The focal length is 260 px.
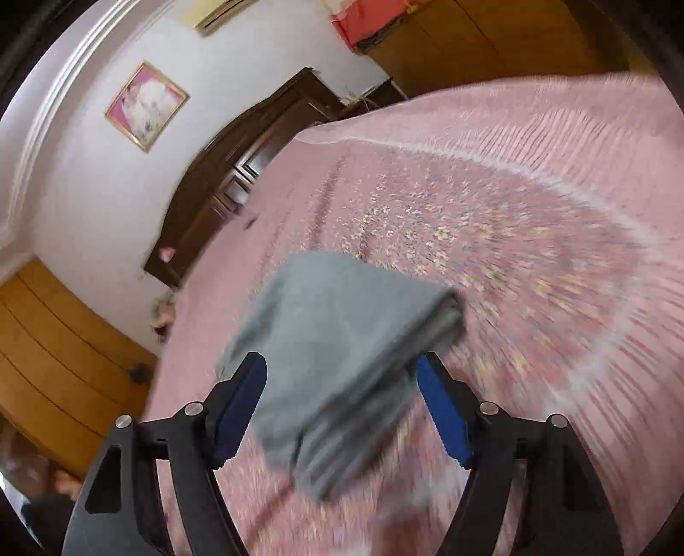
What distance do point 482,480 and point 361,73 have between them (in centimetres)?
254.4

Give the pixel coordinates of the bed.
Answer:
(535, 180)

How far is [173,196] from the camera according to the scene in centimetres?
168.2

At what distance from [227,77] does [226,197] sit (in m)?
1.046

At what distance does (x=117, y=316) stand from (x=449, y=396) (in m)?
2.862

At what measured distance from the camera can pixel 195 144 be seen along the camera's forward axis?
5.391 ft

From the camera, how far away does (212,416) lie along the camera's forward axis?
0.218 ft

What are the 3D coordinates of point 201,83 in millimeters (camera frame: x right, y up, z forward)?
(-1125, 1617, 1451)

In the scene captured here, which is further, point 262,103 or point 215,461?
point 262,103

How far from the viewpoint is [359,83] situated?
1.793 meters

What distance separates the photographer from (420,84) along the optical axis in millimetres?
1531

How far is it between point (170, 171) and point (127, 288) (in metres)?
1.115

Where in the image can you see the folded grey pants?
(342, 355)

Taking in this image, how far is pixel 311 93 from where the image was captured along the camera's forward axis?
1.732 meters

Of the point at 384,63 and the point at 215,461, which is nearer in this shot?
the point at 215,461

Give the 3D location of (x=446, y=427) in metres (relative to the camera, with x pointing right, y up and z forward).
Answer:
(0.035, -0.048, 0.074)

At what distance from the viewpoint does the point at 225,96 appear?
1563 millimetres

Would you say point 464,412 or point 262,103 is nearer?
point 464,412

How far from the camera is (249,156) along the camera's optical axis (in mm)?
1764
